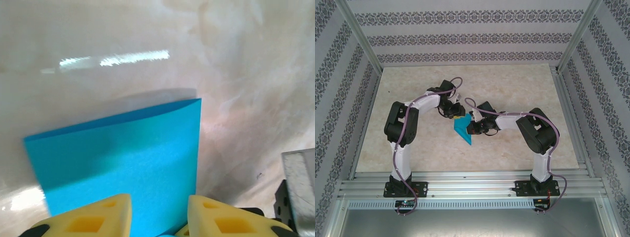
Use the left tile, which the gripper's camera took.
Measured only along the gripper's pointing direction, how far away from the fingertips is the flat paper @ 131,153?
About 1.1 in.
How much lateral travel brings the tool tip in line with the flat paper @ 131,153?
Something like 0.6 in to the left.
